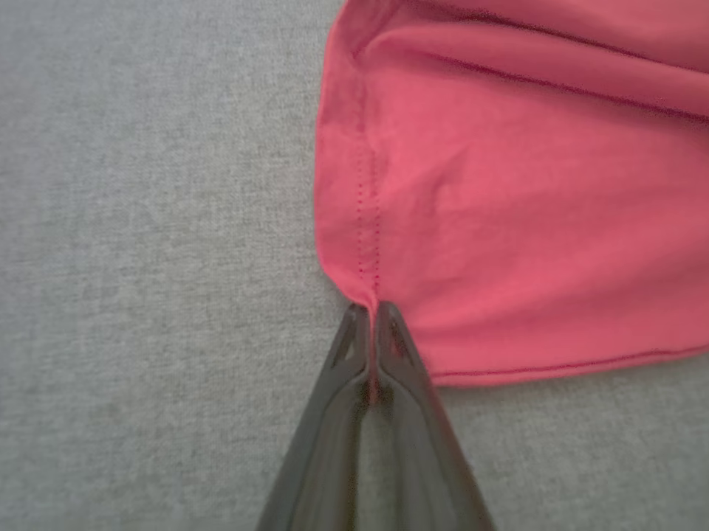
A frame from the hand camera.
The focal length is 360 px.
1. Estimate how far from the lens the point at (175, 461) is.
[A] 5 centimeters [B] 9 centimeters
B
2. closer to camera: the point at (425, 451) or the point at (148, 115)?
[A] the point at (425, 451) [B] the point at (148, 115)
A
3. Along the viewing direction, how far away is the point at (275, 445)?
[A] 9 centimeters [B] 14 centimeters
A
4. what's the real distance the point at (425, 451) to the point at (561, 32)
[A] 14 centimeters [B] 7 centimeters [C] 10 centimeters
A
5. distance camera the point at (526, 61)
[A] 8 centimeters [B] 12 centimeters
B
